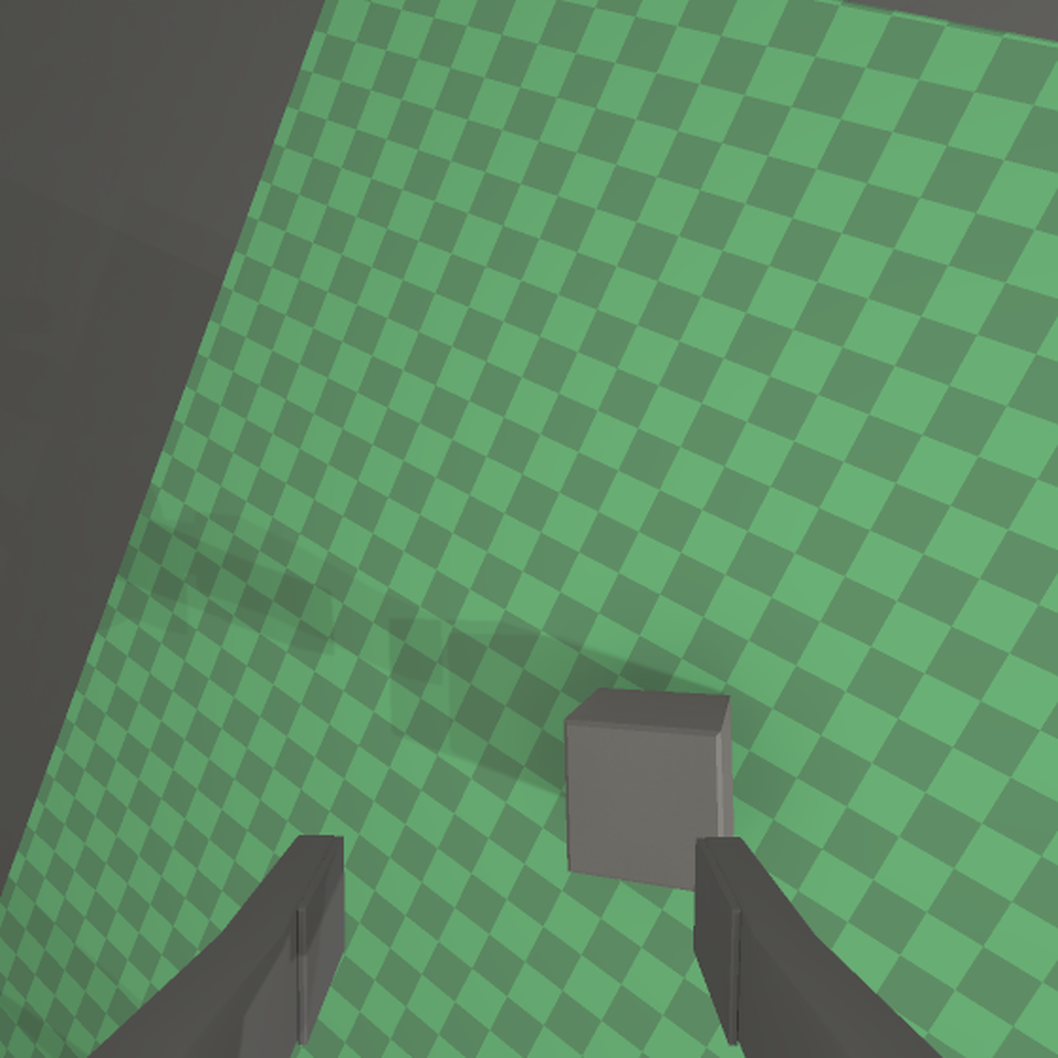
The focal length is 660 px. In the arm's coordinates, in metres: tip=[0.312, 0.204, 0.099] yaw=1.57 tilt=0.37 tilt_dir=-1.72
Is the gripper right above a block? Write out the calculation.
Block: pixel (647, 783)
Spot straight below the gripper: (587, 795)
Error right in the picture ≈ 0.015 m
Error up in the picture ≈ 0.006 m
Picture right, in the arm's axes = (cos(yaw), sin(yaw)) = (cos(1.57), sin(1.57)) = (0.001, 1.000)
Picture up, in the arm's axes = (-sin(yaw), cos(yaw)) = (-1.000, 0.001)
Move = error right · picture right + error up · picture up = 0.015 · (0.001, 1.000) + 0.006 · (-1.000, 0.001) = (-0.006, 0.015) m
Target = tip + move = (0.312, 0.204) + (-0.006, 0.015) = (0.306, 0.219) m
Length of the move = √((-0.006)² + 0.015²) = 0.016 m
Lined up (within 0.02 m)? 0.016 < 0.02, so yes
